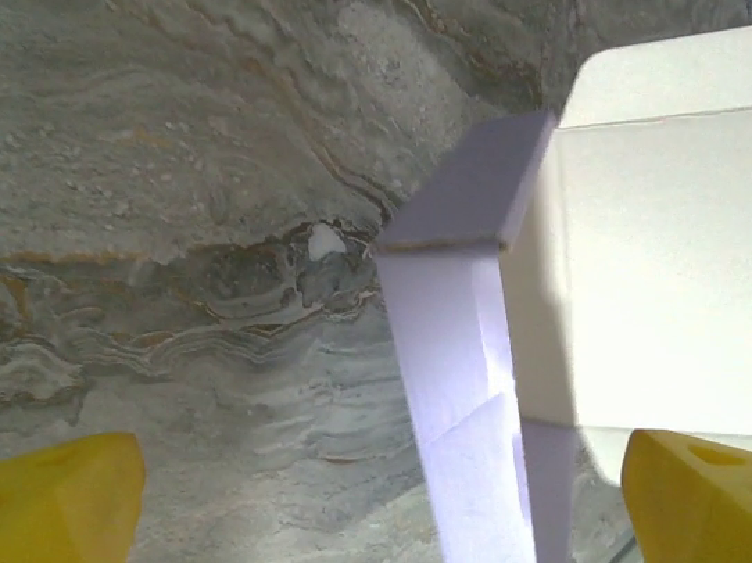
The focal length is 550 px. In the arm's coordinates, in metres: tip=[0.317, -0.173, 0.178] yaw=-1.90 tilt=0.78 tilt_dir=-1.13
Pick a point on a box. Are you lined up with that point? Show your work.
Box: pixel (672, 284)
Where the gripper would land if it went straight down: (156, 364)
Error right in the image: about 0.232 m
Error up in the image: about 0.033 m
Image right, in the arm's axes = (cos(yaw), sin(yaw)) = (cos(-1.90), sin(-1.90)) = (-0.323, -0.946)
Image up, in the arm's axes = (-sin(yaw), cos(yaw)) = (0.946, -0.323)
Move = error right * image right + error up * image up = 0.232 * (-0.323, -0.946) + 0.033 * (0.946, -0.323) = (-0.044, -0.230) m
Target = tip + move = (0.317, -0.173) + (-0.044, -0.230) = (0.273, -0.403) m
Distance to move = sqrt((-0.044)^2 + (-0.230)^2) = 0.234 m
Lined up (within 0.02 m)? 0.234 >= 0.02, so no
